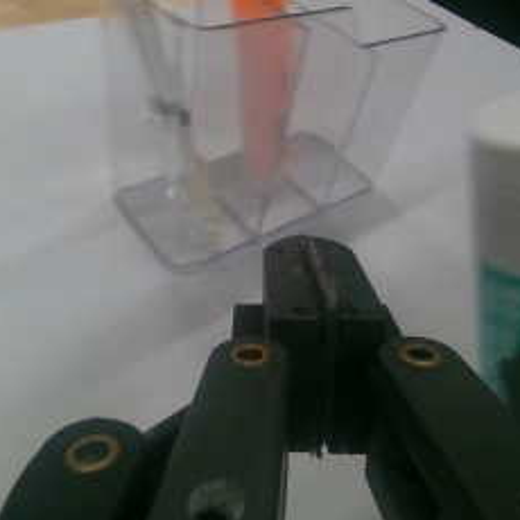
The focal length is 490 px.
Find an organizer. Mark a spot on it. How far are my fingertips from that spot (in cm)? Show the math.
Where the fingertips would meet: pixel (295, 304), depth ≈ 11.4 cm
Organizer: pixel (261, 89), depth ≈ 15.8 cm
Forward = object depth - fingertip depth = 15.8 - 11.4 = 4.4 cm
Right of the fingertips ≈ -0.7 cm
Down from the fingertips ≈ -6.6 cm
Total distance = √(forward² + right² + down²) = √(4.4² + (-0.7)² + (-6.6)²) = 8.0 cm
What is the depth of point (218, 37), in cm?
13.4
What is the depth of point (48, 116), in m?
0.265
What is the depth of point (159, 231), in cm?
21.4
